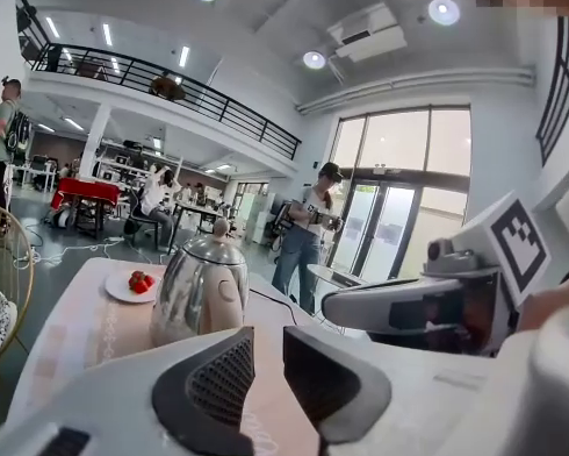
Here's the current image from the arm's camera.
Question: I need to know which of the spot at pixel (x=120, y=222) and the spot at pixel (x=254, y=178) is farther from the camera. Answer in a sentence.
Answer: Given the spot at pixel (x=120, y=222) and the spot at pixel (x=254, y=178), the farther one from the lens is the spot at pixel (x=254, y=178).

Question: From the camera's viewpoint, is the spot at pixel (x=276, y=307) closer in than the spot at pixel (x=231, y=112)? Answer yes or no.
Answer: yes

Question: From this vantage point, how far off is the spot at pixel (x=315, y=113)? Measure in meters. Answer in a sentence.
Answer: The spot at pixel (x=315, y=113) is at a depth of 5.41 metres.

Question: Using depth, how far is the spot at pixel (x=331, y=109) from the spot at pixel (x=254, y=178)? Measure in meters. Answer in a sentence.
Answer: The real-world distance between the spot at pixel (x=331, y=109) and the spot at pixel (x=254, y=178) is approximately 3.63 metres.

